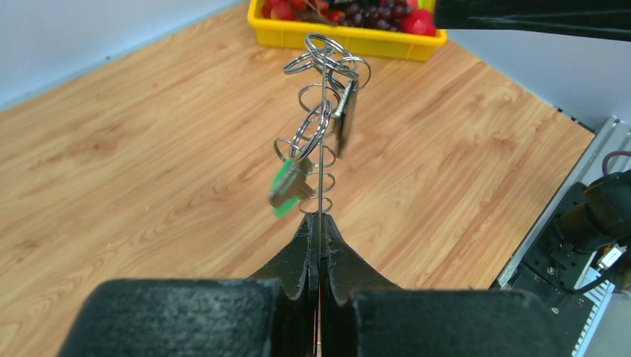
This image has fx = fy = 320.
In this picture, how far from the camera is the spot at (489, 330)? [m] About 0.031 meters from the camera.
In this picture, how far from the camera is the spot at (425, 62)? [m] About 0.656 meters from the camera.
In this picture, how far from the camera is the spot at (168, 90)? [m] About 0.557 meters from the camera.
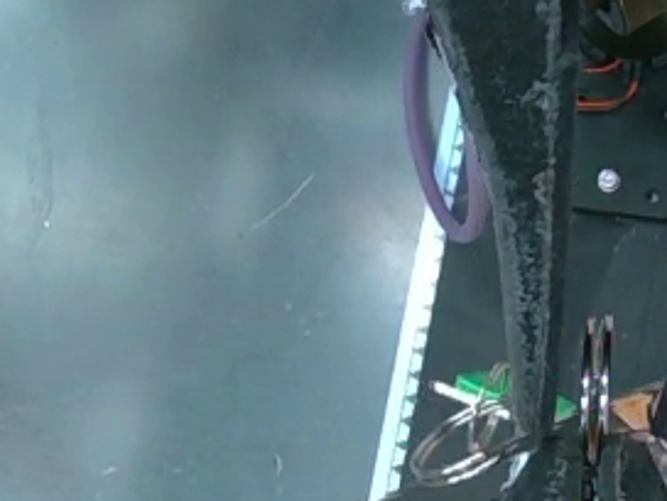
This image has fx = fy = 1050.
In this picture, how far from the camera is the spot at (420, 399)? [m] About 0.479 meters from the camera.
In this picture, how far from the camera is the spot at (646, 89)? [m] About 0.472 meters from the camera.
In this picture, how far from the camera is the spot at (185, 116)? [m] About 0.555 meters from the camera.
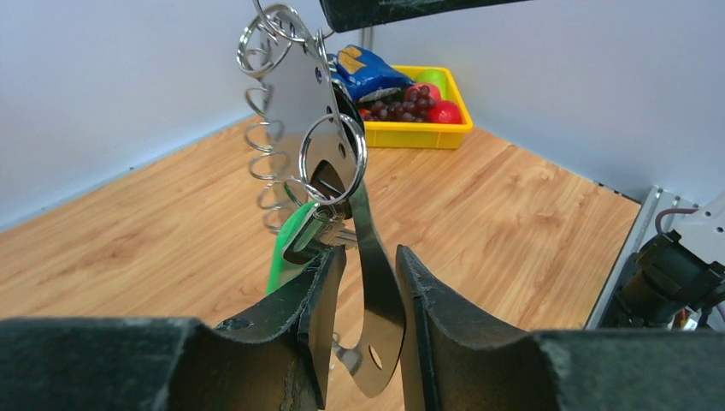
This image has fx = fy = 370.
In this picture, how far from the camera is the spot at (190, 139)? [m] About 0.719 meters from the camera.
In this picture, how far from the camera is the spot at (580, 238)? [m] About 0.601 meters from the camera.
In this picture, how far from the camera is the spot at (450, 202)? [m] About 0.640 meters from the camera.
